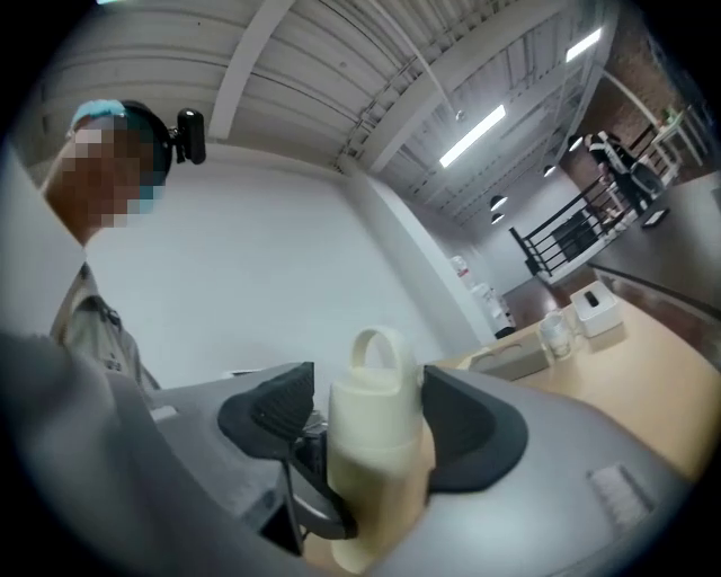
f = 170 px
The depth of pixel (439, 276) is 1304 mm.
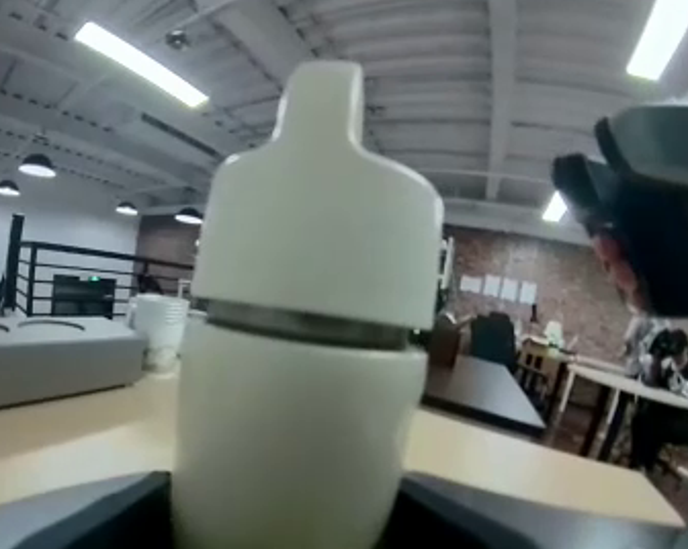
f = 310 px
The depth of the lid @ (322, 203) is 53 mm.
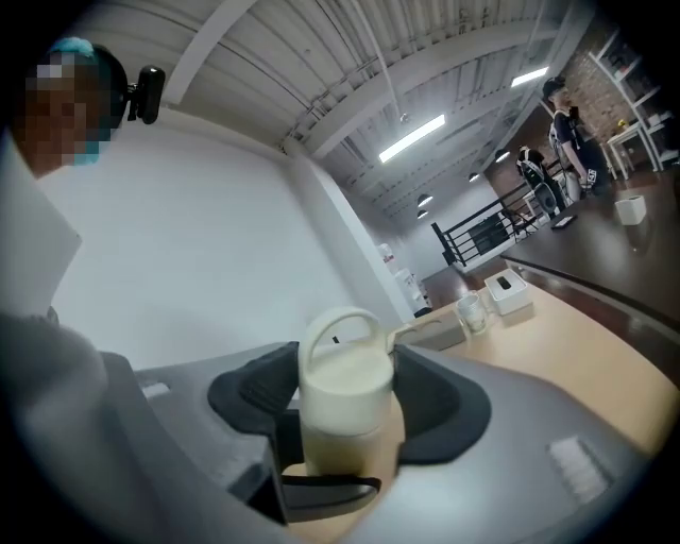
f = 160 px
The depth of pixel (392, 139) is 2522 mm.
